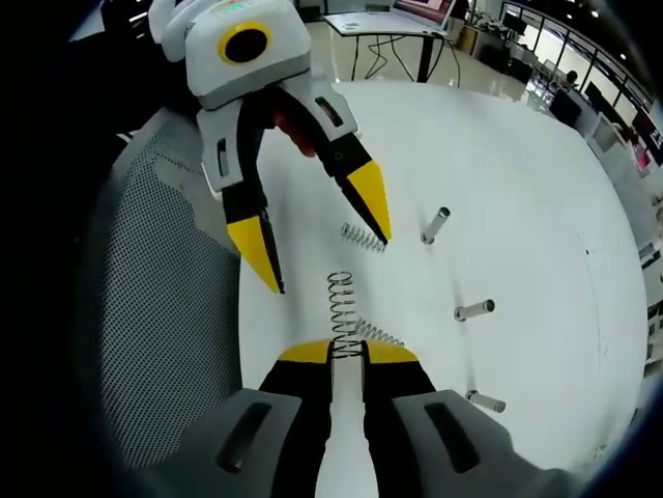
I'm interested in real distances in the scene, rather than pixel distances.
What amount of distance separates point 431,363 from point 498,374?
93 mm

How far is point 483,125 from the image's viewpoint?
0.34 metres

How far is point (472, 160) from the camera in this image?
0.30 metres

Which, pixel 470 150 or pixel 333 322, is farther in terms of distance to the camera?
pixel 470 150

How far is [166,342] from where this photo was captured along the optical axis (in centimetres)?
14.6

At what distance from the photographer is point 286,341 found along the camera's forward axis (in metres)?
0.20

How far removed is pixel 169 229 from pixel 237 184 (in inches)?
5.50

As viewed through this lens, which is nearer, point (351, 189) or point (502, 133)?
point (351, 189)

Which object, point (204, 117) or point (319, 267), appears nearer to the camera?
point (204, 117)

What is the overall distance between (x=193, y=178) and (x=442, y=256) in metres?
0.32

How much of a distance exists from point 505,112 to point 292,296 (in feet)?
2.16

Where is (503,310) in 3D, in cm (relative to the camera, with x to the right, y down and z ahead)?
(19.3, 7.6, 19.8)

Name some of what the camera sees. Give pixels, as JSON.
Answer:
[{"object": "held spring", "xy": [341, 301]}]

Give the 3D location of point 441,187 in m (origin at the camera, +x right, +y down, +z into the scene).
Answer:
(0.140, -0.081, 0.273)

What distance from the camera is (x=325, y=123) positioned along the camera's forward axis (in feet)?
0.39

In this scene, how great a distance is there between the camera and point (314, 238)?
249 mm

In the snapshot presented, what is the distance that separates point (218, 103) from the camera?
99mm

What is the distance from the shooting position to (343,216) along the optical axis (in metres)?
0.26
